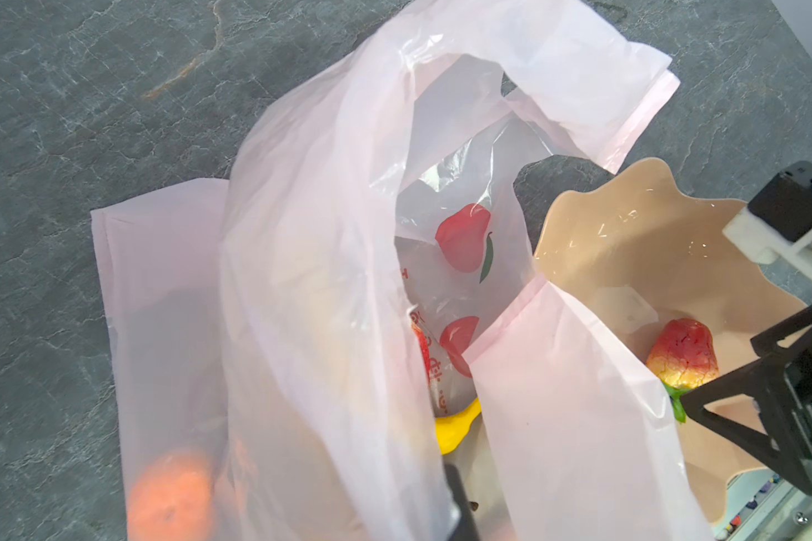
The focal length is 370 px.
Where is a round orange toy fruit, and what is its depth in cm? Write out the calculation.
Pixel: (170, 503)
Opposite edges: (127, 508), (211, 504)
Apparent size = sqrt((211 - 127)^2 + (508 - 504)^2) = 84 px
Actual size ≈ 5.6 cm
Depth = focal length * actual size / apparent size = 370 * 5.6 / 84 = 24.7 cm
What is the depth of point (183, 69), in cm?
32.7
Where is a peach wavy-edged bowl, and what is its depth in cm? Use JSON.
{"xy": [636, 251], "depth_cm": 34.7}
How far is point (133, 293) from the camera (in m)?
0.286
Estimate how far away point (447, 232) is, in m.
0.324
